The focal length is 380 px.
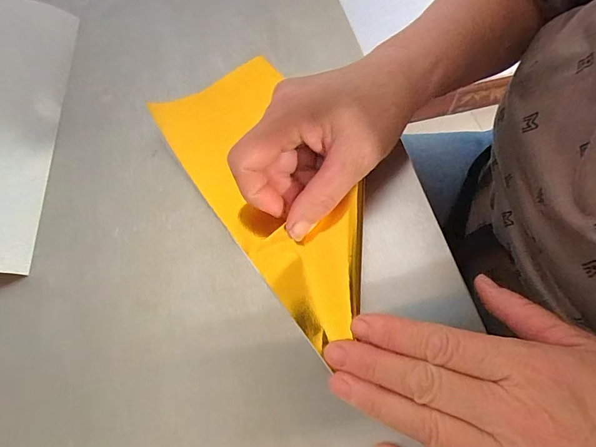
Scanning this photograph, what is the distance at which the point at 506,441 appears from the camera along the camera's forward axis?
0.168m

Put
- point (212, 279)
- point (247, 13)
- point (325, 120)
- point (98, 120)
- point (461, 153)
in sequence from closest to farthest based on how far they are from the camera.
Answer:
point (325, 120), point (212, 279), point (98, 120), point (247, 13), point (461, 153)

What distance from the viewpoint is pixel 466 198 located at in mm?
401

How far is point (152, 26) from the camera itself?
34.0 cm

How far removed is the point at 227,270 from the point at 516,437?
6.84 inches

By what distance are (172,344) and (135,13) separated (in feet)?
0.992

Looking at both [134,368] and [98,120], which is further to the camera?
[98,120]

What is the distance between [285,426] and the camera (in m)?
0.204

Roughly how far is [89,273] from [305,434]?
17.0 cm

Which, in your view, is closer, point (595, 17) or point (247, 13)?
point (595, 17)

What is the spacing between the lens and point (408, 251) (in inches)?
9.63

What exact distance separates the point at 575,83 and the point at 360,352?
0.200m

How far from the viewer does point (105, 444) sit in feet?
0.671

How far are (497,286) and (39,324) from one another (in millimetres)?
279

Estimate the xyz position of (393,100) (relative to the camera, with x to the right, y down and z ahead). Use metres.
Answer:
(0.054, -0.070, 0.214)

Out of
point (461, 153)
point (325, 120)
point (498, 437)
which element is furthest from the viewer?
point (461, 153)

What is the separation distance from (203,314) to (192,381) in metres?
0.039

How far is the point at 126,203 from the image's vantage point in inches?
10.64

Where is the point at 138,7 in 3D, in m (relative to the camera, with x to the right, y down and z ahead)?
(-0.149, -0.201, 0.352)

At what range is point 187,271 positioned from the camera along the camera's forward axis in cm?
24.4

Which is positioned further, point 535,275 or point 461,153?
point 461,153

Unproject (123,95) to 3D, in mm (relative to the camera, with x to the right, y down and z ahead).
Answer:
(-145, -107, 314)

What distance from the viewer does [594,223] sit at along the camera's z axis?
20.3cm
